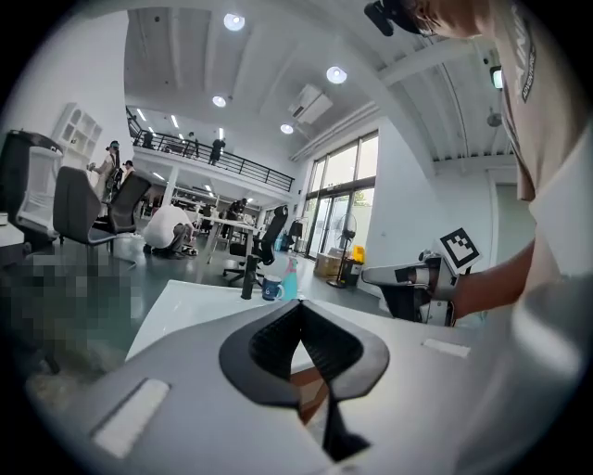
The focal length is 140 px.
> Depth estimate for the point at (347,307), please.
Approximately 5.6 feet.
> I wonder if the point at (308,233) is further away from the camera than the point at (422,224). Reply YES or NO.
YES.
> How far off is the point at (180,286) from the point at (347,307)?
Approximately 6.2 feet.
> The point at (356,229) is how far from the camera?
Approximately 11.5 feet.
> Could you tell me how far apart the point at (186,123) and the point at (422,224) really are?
Approximately 29.7 feet.
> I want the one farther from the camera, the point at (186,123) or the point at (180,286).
The point at (186,123).
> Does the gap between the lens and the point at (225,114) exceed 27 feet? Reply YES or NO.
NO.
